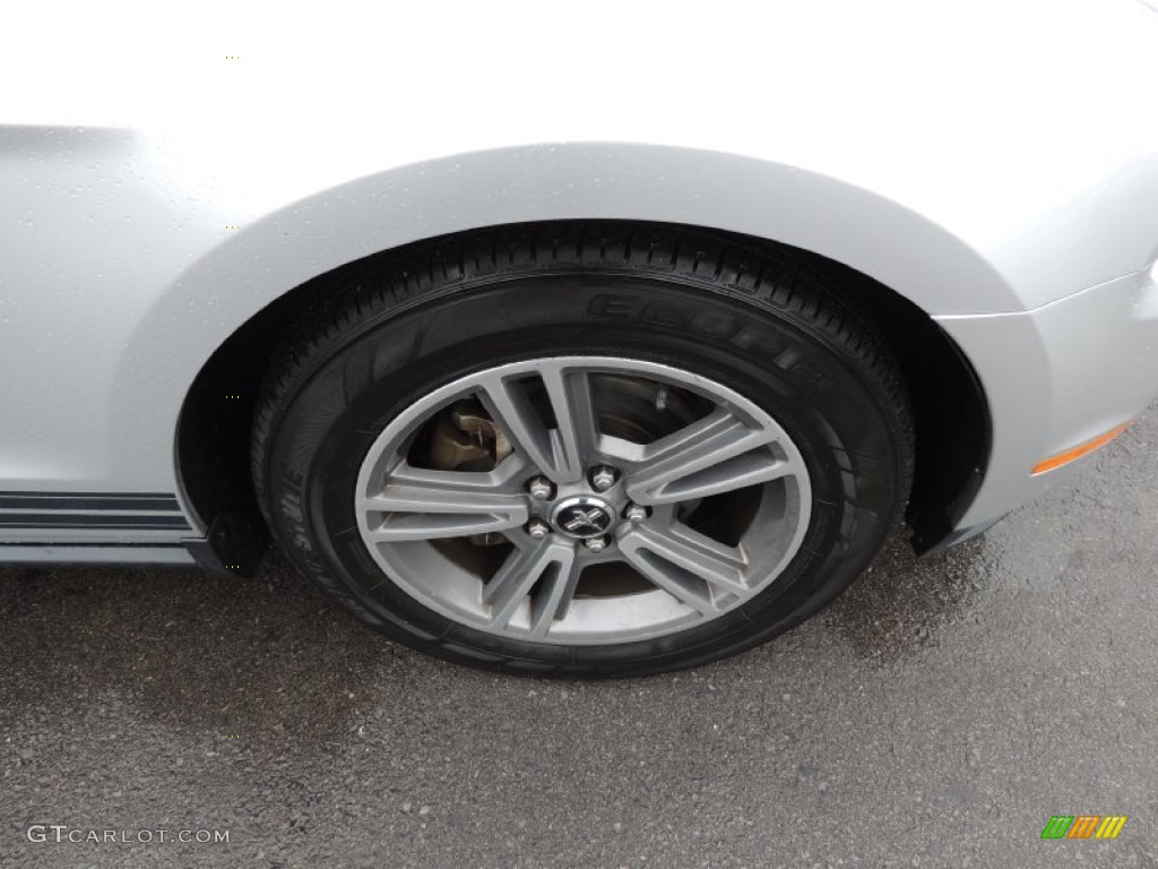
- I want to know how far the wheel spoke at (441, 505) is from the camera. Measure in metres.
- Approximately 1.44 metres.
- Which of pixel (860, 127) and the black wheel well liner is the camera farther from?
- My answer is the black wheel well liner.
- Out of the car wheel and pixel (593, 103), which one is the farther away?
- The car wheel, by depth.
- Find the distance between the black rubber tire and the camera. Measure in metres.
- That's 1.25 metres.
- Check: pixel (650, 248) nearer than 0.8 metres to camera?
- no
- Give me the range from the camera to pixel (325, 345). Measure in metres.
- About 1.28 metres from the camera.
